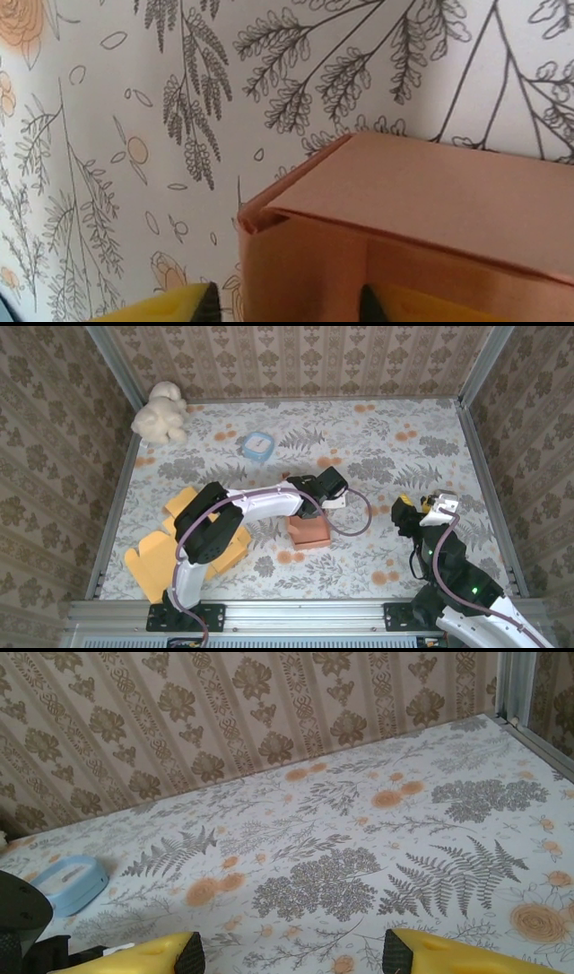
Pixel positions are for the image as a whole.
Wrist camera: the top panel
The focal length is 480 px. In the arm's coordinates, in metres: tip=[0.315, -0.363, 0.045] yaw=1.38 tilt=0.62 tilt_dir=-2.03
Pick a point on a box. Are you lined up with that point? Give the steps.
Box: at (472, 207)
Spot straight below the gripper: (290, 306)
Gap right in the picture: about 0.032 m
Gap up in the picture: about 0.030 m
Picture right, in the arm's axes = (cos(yaw), sin(yaw)) = (cos(1.38), sin(1.38)) = (0.190, 0.982)
Picture up, in the arm's axes = (-sin(yaw), cos(yaw)) = (-0.982, 0.190)
Move = gap right * picture right + gap up * picture up = 0.032 * (0.190, 0.982) + 0.030 * (-0.982, 0.190) = (-0.023, 0.037) m
Goal = tip + move = (0.315, -0.363) + (-0.023, 0.037) = (0.292, -0.326) m
Length of the move = sqrt((-0.023)^2 + 0.037^2) = 0.044 m
Lined up (within 0.02 m)? 0.044 >= 0.02, so no
